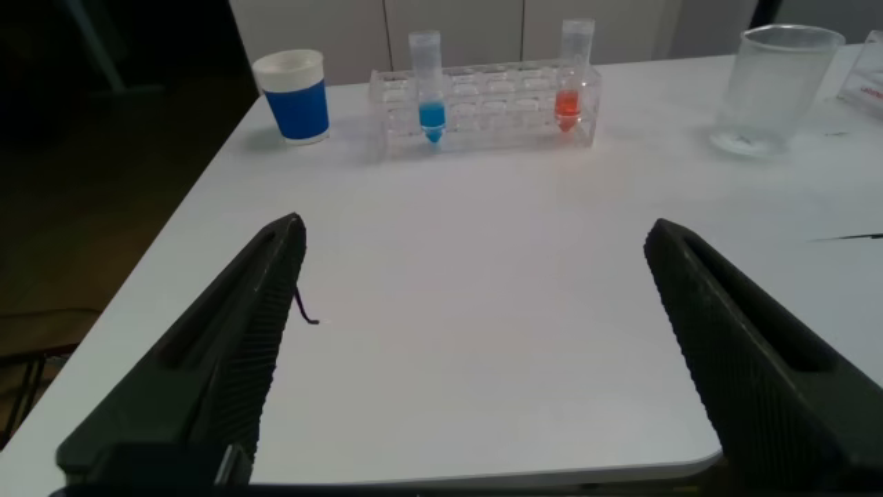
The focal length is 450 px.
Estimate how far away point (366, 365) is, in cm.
29.0
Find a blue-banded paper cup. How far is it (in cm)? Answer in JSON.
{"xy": [290, 75], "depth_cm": 47.5}
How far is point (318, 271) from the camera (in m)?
0.362
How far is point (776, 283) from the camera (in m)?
0.318
